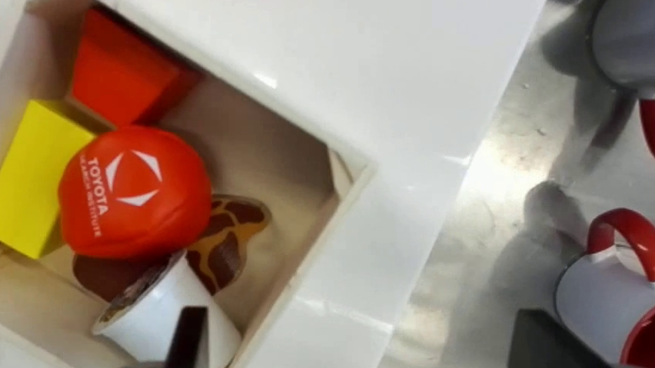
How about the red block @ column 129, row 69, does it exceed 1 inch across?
yes

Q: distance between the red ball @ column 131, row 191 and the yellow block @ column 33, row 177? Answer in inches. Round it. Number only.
2

